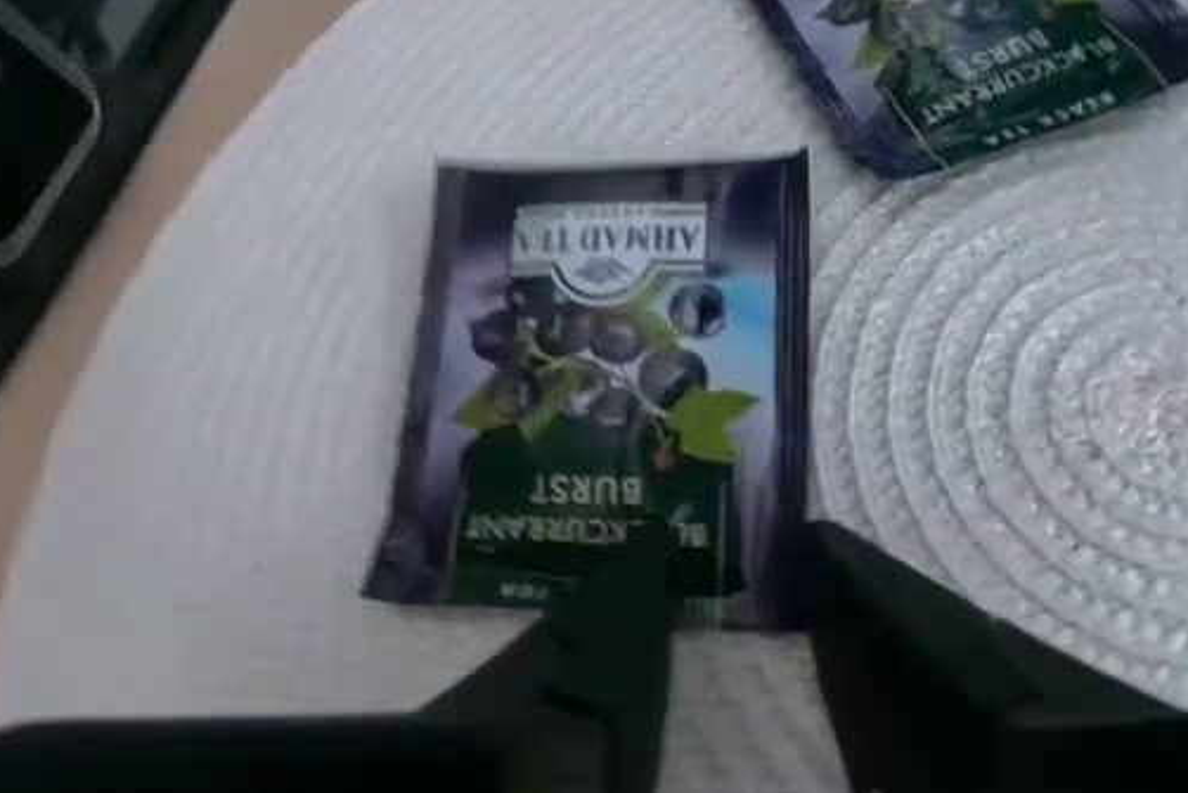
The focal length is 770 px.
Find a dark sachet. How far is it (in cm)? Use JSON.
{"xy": [604, 420], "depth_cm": 9.9}
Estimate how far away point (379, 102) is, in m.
0.12
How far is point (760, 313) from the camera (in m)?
0.10
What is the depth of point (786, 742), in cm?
8.5
